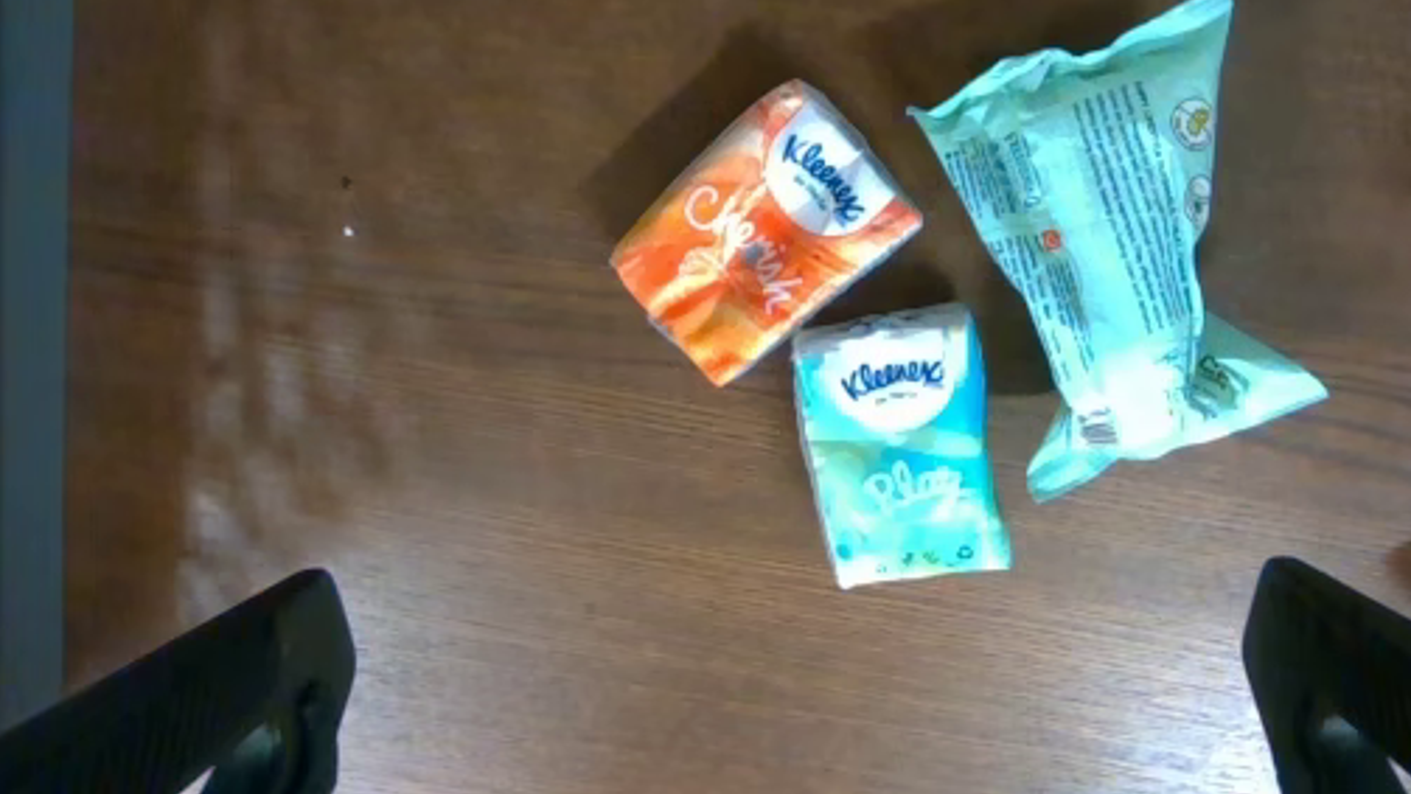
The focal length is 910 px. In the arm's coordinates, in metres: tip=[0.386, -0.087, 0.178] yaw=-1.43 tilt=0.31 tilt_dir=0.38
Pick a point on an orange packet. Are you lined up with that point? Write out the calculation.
Orange packet: at (781, 217)
Where the gripper would land: (846, 322)
Offset right in the image ≈ -0.018 m
Offset up in the image ≈ 0.030 m
Image right, in the arm's axes = (cos(yaw), sin(yaw)) = (cos(-1.43), sin(-1.43)) = (0.140, -0.990)
Image up, in the arm's axes = (-sin(yaw), cos(yaw)) = (0.990, 0.140)
Move = offset right · image right + offset up · image up = -0.018 · (0.140, -0.990) + 0.030 · (0.990, 0.140) = (0.027, 0.022) m
Target = tip + move = (0.386, -0.087) + (0.027, 0.022) = (0.413, -0.065) m
Length of the move = √(0.027² + 0.022²) = 0.035 m
Lined up (within 0.02 m)? 0.035 ≥ 0.02, so no
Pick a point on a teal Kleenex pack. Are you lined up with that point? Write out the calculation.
Teal Kleenex pack: at (887, 366)
Where the gripper would land: (846, 322)
Offset right in the image ≈ 0.012 m
Offset up in the image ≈ -0.011 m
Image right, in the arm's axes = (cos(yaw), sin(yaw)) = (cos(-1.43), sin(-1.43)) = (0.140, -0.990)
Image up, in the arm's axes = (-sin(yaw), cos(yaw)) = (0.990, 0.140)
Move = offset right · image right + offset up · image up = 0.012 · (0.140, -0.990) + (-0.011) · (0.990, 0.140) = (-0.009, -0.013) m
Target = tip + move = (0.386, -0.087) + (-0.009, -0.013) = (0.377, -0.100) m
Length of the move = √((-0.009)² + (-0.013)²) = 0.016 m
Lined up (within 0.02 m)? 0.016 < 0.02, so yes
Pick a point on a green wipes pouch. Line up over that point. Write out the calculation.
Green wipes pouch: at (1072, 138)
Where the gripper would land: (846, 322)
Offset right in the image ≈ 0.055 m
Offset up in the image ≈ 0.051 m
Image right, in the arm's axes = (cos(yaw), sin(yaw)) = (cos(-1.43), sin(-1.43)) = (0.140, -0.990)
Image up, in the arm's axes = (-sin(yaw), cos(yaw)) = (0.990, 0.140)
Move = offset right · image right + offset up · image up = 0.055 · (0.140, -0.990) + 0.051 · (0.990, 0.140) = (0.058, -0.047) m
Target = tip + move = (0.386, -0.087) + (0.058, -0.047) = (0.444, -0.134) m
Length of the move = √(0.058² + (-0.047)²) = 0.075 m
Already lined up (within 0.02 m)? 0.075 ≥ 0.02, so no
